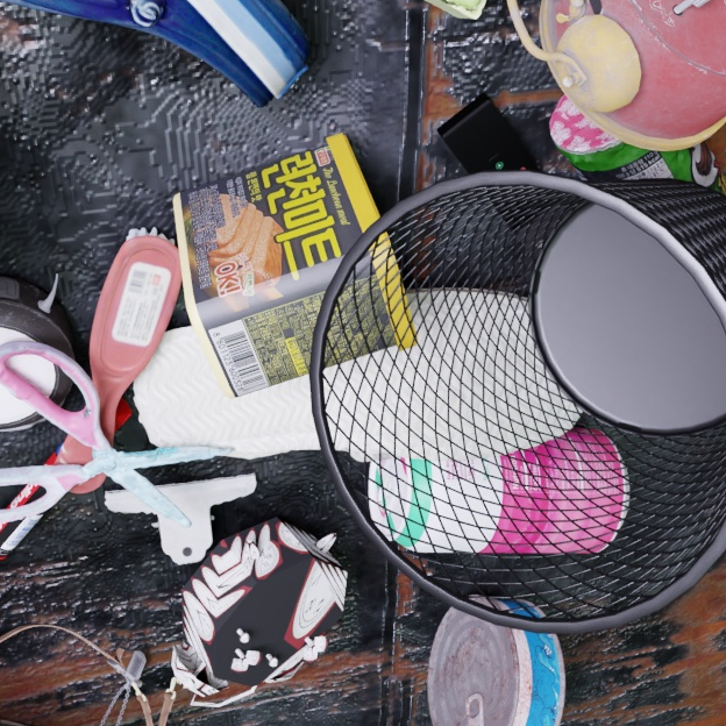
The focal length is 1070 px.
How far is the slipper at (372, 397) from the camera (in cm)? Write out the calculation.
Edges: (134, 403), (575, 406)
Physical size across the line of sight ≈ 26.9 cm
Apparent size = √((575 − 134)² + (406 − 403)²) = 441 px
Distance from the camera = focal length × physical size ÷ apparent size = 1070 × 26.9 ÷ 441 = 65.3 cm
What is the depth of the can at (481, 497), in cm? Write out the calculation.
Edges: (367, 491), (627, 491)
Physical size across the line of sight ≈ 17.9 cm
Apparent size = 627 − 367 = 260 px
Distance from the camera = focal length × physical size ÷ apparent size = 1070 × 17.9 ÷ 260 = 73.7 cm
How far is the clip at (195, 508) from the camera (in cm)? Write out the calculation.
Edges: (104, 503), (256, 485)
Physical size across the line of sight ≈ 10.5 cm
Apparent size = √((256 − 104)² + (503 − 485)²) = 153 px
Distance from the camera = focal length × physical size ÷ apparent size = 1070 × 10.5 ÷ 153 = 73.4 cm
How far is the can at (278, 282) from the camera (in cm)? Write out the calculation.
Edges: (233, 177), (307, 374)
Physical size across the line of sight ≈ 11.1 cm
Apparent size = √((307 − 233)² + (374 − 177)²) = 210 px
Distance from the camera = focal length × physical size ÷ apparent size = 1070 × 11.1 ÷ 210 = 56.6 cm
